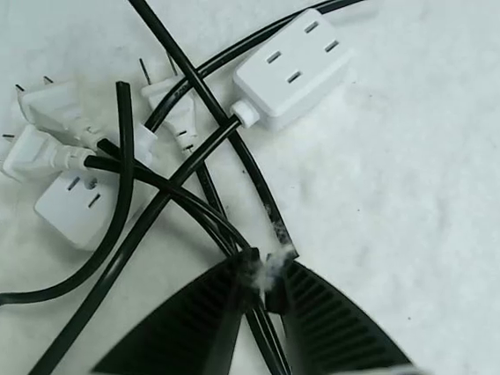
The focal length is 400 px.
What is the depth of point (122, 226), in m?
0.16
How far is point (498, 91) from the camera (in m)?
0.18
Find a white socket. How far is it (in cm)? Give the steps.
Location: (292, 66)
Edge pixels: (254, 105), (336, 34)
Size in the image = √((336 - 254)² + (105 - 34)²) = 108 px
Physical size ≈ 4.6 cm
Depth = focal length · physical size / size in the image = 400 · 4.6 / 108 = 17.0 cm
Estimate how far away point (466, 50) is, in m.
0.18
